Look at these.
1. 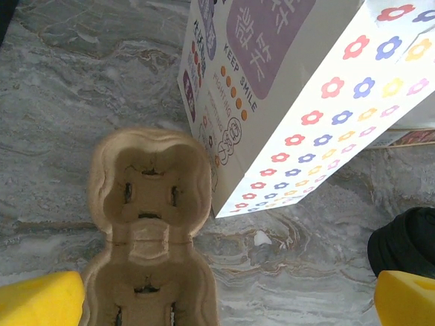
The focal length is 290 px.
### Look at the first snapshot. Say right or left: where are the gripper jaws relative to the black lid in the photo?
Left.

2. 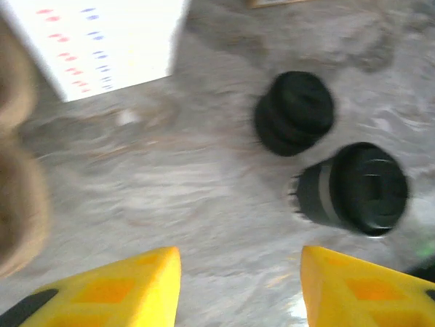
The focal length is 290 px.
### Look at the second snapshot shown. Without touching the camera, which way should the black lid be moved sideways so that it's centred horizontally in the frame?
Left.

